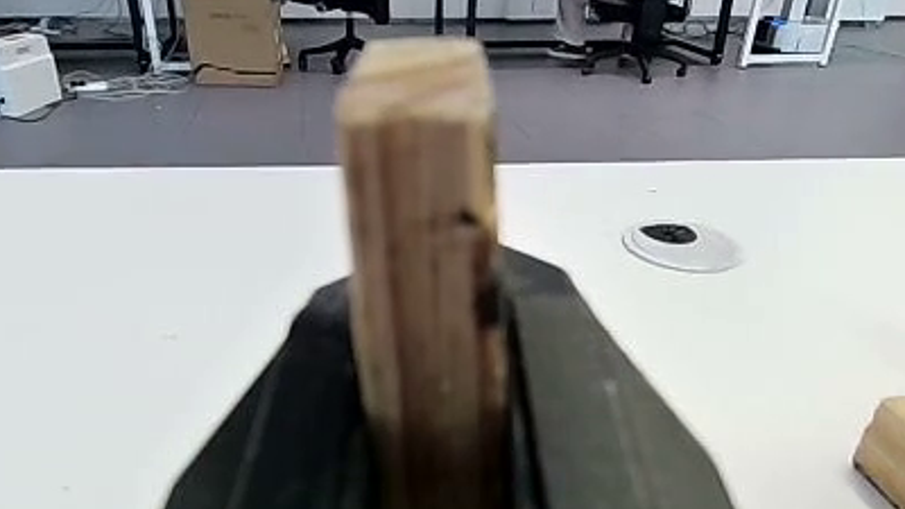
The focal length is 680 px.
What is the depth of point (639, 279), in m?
0.31
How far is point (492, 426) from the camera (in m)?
0.07
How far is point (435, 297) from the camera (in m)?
0.06
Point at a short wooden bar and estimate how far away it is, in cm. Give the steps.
Pixel: (424, 351)
Edge pixels: (362, 404), (509, 396)
Apparent span = √((509 − 362)² + (404 − 396)²) = 147 px
Physical span ≈ 1.4 cm
Depth = focal length × physical span ÷ apparent span = 680 × 1.4 ÷ 147 = 6.5 cm
